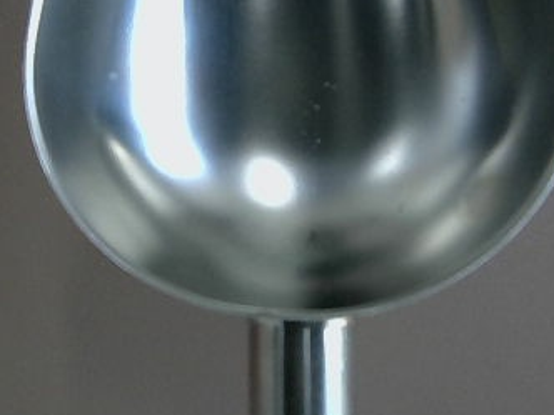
### Guess how far the spot at (354, 130) is from the lens. Answer in centimetres.
13.9

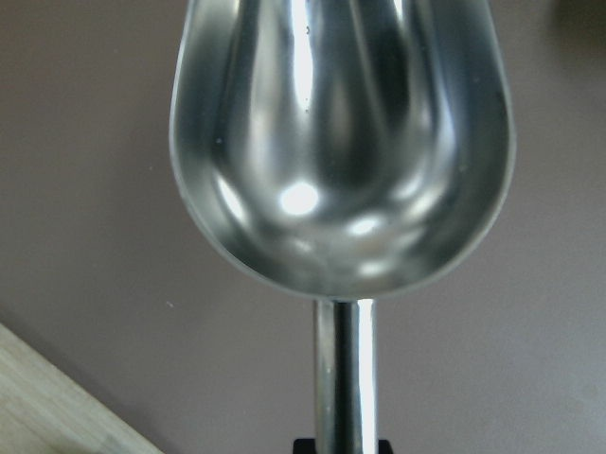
### Guess how far the spot at (351, 221) is from the lens. Answer in centimetres.
13.7

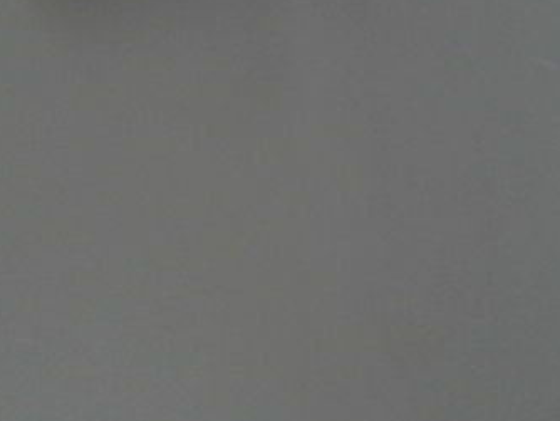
### Guess how far the spot at (265, 192) is from the lens. Answer in centimetres.
35.9

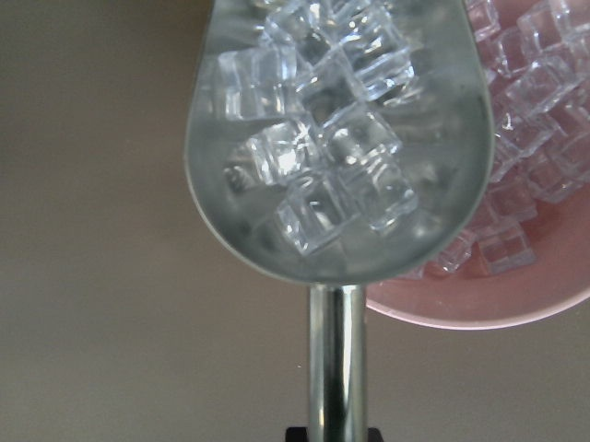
### Guess how far the spot at (100, 23) is from the lens. Answer in centimetres.
31.7

